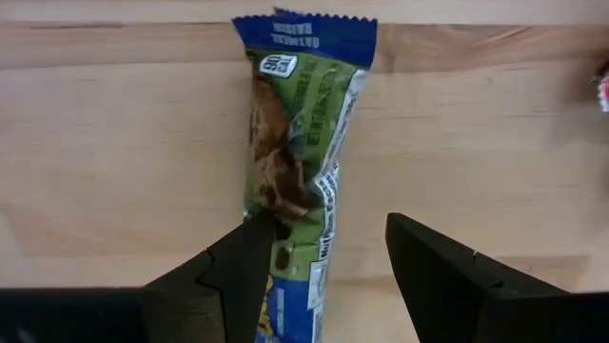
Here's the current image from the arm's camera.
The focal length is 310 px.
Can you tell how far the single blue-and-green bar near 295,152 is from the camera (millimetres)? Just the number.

98

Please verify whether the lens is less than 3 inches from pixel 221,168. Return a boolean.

false

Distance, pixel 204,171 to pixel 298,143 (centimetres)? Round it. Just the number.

4

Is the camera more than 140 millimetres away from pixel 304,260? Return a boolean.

false

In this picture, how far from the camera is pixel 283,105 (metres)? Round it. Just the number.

0.10

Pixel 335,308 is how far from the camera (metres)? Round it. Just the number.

0.15

